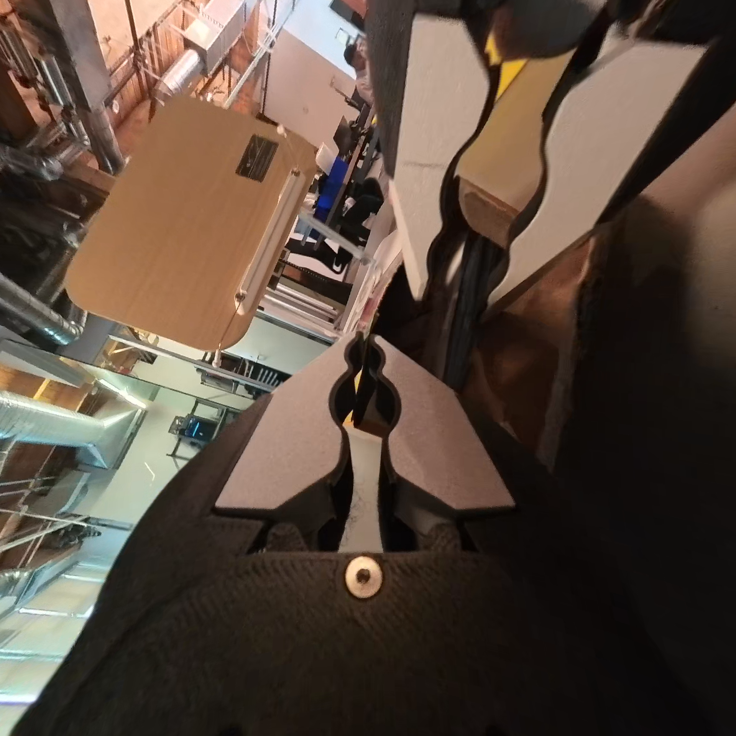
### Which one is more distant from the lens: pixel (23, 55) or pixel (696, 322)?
pixel (23, 55)

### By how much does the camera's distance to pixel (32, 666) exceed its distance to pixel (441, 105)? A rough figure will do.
about 368 cm

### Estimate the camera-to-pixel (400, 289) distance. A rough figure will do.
about 17 cm

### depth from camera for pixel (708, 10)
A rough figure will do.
about 7 cm

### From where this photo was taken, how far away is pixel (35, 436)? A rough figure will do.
about 348 cm

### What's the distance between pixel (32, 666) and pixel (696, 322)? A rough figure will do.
about 667 cm

